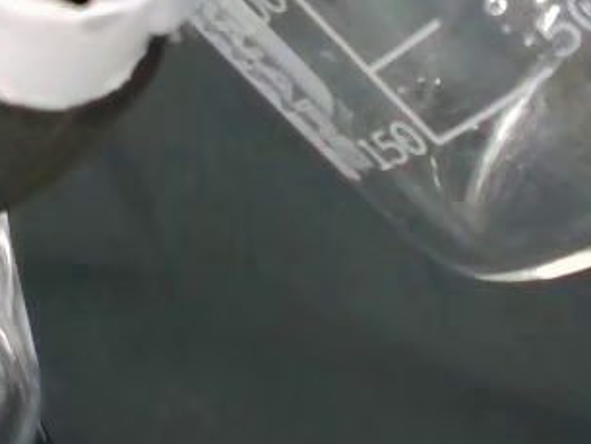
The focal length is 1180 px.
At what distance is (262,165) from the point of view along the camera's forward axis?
30.2 centimetres

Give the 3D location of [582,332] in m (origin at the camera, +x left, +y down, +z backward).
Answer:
(-0.069, 0.027, -0.286)

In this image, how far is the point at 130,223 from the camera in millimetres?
288

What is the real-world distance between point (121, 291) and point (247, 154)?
0.168ft

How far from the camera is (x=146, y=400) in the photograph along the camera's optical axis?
10.42 inches

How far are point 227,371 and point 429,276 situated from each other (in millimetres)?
56

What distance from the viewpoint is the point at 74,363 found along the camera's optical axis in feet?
0.877

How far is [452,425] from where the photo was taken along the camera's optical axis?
27.0 cm

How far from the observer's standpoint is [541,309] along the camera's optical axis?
0.947 ft

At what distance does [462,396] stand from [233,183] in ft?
0.255

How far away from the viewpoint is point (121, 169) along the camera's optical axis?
296 mm

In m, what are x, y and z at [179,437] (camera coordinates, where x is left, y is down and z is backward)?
(0.026, 0.048, -0.261)

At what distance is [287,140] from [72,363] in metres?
0.083

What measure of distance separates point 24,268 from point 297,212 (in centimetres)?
6.8

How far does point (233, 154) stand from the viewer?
303mm

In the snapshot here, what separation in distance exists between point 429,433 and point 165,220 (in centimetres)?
8.2

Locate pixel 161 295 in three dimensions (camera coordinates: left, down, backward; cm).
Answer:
(3.2, 1.8, -27.9)

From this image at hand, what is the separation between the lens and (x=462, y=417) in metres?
0.271
